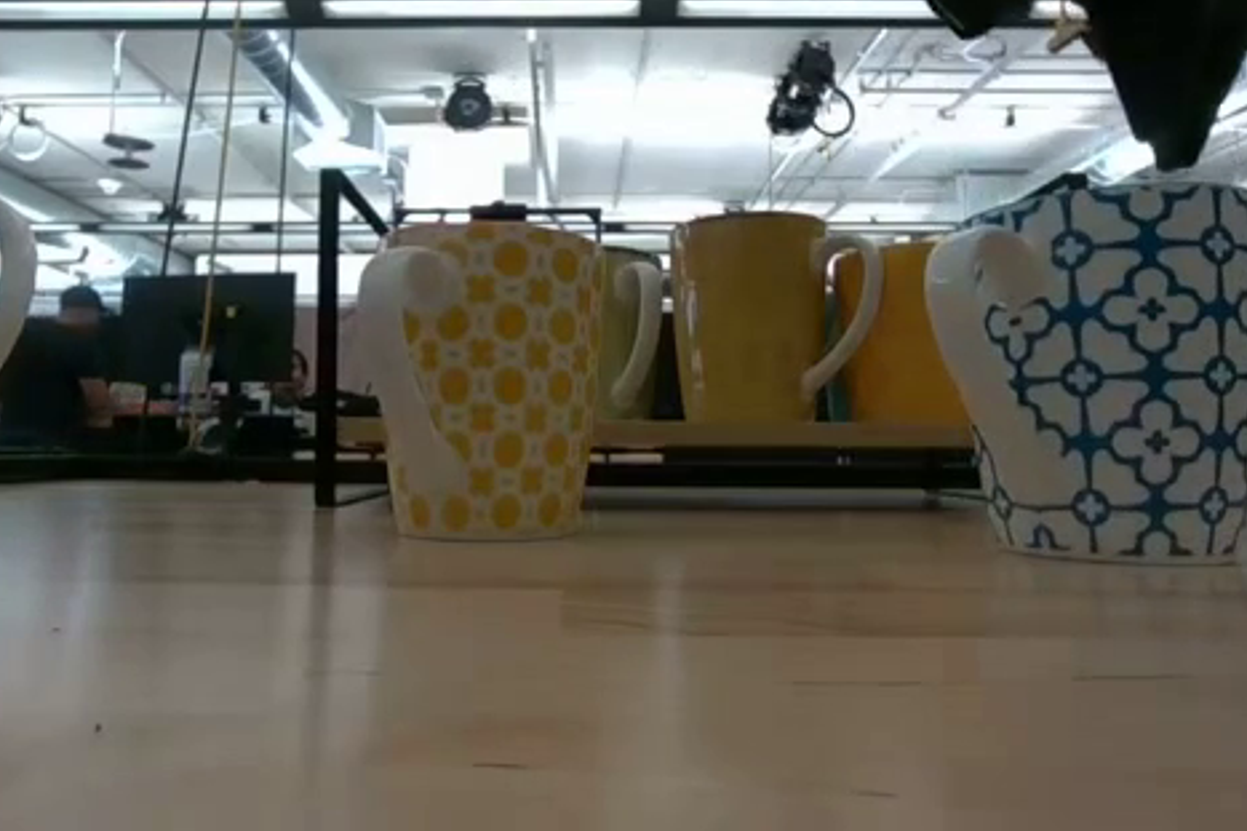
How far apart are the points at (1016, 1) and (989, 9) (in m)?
0.011
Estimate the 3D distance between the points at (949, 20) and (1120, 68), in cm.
9.3
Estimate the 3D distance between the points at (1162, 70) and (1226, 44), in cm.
4.9
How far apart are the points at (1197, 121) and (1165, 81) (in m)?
0.036
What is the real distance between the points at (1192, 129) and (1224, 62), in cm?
2.6
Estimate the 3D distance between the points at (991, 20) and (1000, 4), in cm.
0.8
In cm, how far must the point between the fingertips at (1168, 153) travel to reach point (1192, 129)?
1.9
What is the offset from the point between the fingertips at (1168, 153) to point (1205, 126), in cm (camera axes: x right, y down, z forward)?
1.7, -1.1, 0.5
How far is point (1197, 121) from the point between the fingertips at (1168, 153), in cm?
2.1
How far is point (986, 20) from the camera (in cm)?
38.0
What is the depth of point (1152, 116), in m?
0.290
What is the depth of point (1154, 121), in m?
0.290
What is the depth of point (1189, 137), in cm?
31.0
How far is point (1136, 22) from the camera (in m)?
0.292
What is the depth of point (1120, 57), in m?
0.295
